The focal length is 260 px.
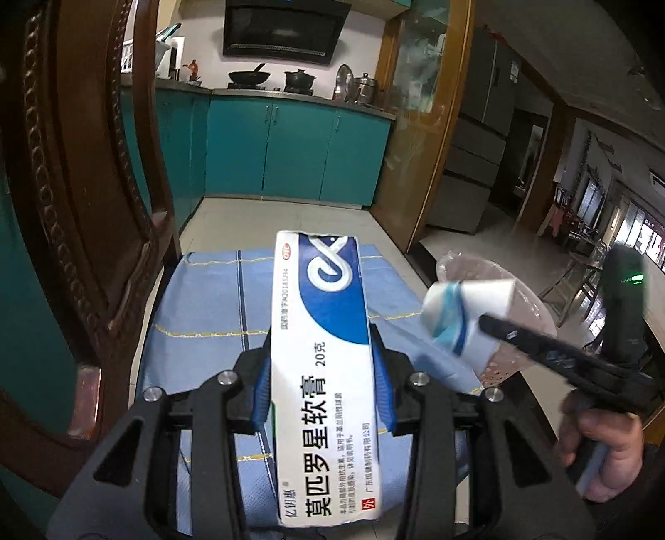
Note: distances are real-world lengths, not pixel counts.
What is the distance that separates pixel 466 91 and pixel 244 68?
172.0 cm

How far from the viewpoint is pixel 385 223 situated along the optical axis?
68.93 inches

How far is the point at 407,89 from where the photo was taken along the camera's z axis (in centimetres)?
140.4

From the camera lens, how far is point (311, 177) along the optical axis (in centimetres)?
174.1

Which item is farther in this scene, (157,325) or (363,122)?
(363,122)

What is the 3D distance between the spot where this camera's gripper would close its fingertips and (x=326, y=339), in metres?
0.030

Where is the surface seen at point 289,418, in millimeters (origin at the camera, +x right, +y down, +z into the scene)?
(-12, 55, 82)

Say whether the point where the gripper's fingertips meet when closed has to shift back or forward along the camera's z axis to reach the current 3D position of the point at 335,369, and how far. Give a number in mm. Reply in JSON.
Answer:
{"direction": "back", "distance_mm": 34}

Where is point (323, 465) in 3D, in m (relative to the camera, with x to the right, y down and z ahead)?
(0.000, 0.073, 0.074)

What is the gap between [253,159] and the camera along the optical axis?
1.585 metres

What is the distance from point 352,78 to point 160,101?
1.321m

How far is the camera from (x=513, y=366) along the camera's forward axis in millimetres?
293

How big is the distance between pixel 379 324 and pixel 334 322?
0.843 feet

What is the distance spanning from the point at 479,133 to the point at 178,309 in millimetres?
2178

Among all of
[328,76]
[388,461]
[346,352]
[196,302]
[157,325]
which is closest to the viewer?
[346,352]

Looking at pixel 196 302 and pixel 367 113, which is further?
pixel 367 113

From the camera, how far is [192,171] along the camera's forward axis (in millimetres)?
1252

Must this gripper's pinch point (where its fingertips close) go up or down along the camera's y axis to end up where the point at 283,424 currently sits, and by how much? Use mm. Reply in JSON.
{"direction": "down", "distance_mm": 22}

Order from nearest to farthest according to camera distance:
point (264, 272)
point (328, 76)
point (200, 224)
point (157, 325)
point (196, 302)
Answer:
point (157, 325)
point (196, 302)
point (264, 272)
point (200, 224)
point (328, 76)

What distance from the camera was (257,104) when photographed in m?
1.365

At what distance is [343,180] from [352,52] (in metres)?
1.219

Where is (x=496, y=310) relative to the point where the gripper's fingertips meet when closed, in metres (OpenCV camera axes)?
(0.152, 0.002, 0.053)

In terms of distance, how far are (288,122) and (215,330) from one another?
1578 mm

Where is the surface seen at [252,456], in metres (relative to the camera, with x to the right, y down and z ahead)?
(-0.064, 0.171, 0.180)

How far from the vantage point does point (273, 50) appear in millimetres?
1439

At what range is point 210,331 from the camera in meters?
0.293

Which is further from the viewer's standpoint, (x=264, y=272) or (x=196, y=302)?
(x=264, y=272)
